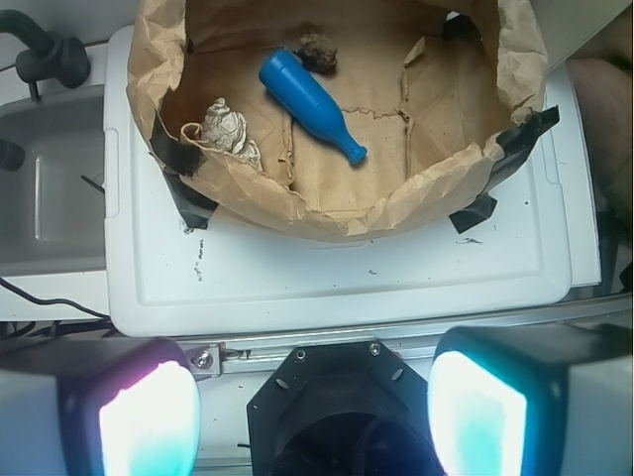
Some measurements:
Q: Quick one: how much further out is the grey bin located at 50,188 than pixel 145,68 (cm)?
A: 11.5 cm
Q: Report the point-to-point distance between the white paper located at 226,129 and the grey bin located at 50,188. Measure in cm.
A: 19.0 cm
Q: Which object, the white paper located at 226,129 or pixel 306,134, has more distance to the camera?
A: pixel 306,134
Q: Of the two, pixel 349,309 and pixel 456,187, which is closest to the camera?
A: pixel 456,187
